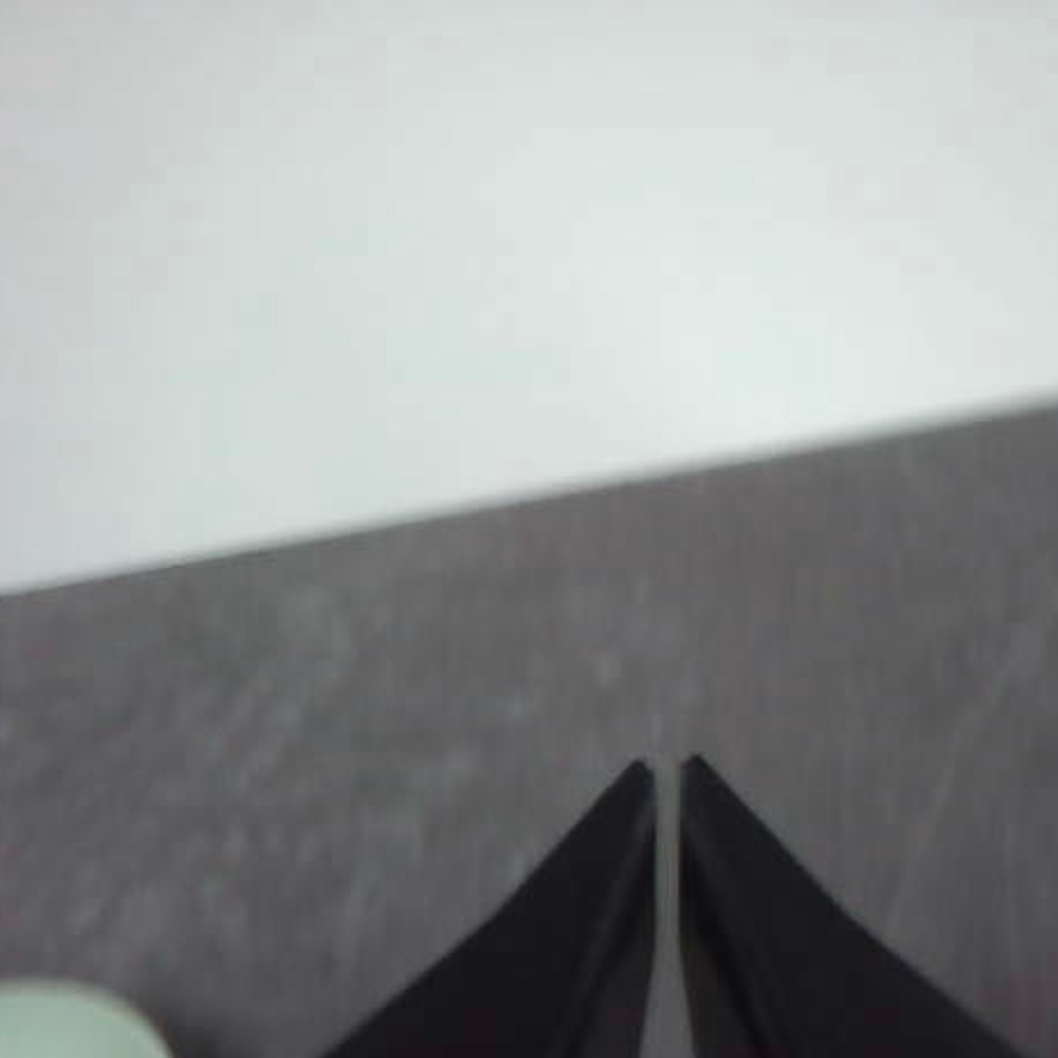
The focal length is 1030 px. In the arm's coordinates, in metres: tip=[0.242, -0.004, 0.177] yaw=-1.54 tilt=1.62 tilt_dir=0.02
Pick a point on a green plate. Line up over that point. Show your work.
Green plate: pixel (35, 1033)
Spot straight below the gripper: below the image
Gap right in the image ≈ -0.225 m
Gap up in the image ≈ 0.142 m
Image right, in the arm's axes = (cos(yaw), sin(yaw)) = (cos(-1.54), sin(-1.54)) = (0.031, -1.000)
Image up, in the arm's axes = (-sin(yaw), cos(yaw)) = (1.000, 0.031)
Move = gap right × image right + gap up × image up = -0.225 × (0.031, -1.000) + 0.142 × (1.000, 0.031) = (0.135, 0.229) m
Goal = tip + move = (0.242, -0.004) + (0.135, 0.229) = (0.377, 0.225) m
Distance to move = √(0.135² + 0.229²) = 0.266 m
Already lined up (within 0.02 m)? 0.266 ≥ 0.02, so no
